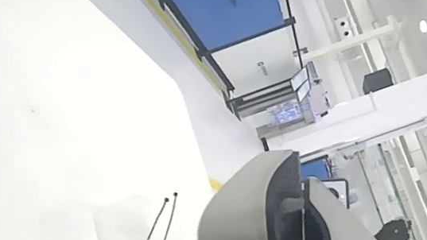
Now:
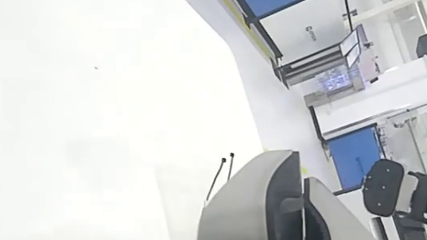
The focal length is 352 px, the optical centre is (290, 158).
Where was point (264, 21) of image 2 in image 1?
[215, 55]
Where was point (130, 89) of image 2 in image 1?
[65, 127]
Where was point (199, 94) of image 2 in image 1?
[143, 130]
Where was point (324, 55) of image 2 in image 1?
[275, 89]
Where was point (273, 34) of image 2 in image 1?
[224, 67]
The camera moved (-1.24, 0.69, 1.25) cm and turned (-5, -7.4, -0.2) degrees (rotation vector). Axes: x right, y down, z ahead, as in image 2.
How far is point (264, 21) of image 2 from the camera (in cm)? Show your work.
Same point in image 1: (215, 55)
Lens distortion: small
With the camera's turn undone = (215, 55) rotated by (5, 7.4, 0.2) degrees = (260, 23)
Shift in x = 260 - 264 = -4 px, too small to triangulate
Depth by eye ≈ 282.2 cm
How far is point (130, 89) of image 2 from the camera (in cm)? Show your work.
Same point in image 1: (65, 127)
Lens distortion: small
With the camera's turn undone = (65, 127) rotated by (5, 7.4, 0.2) degrees = (123, 98)
Shift in y = 98 - 89 = 9 px, too small to triangulate
Depth by eye ≈ 35.4 cm
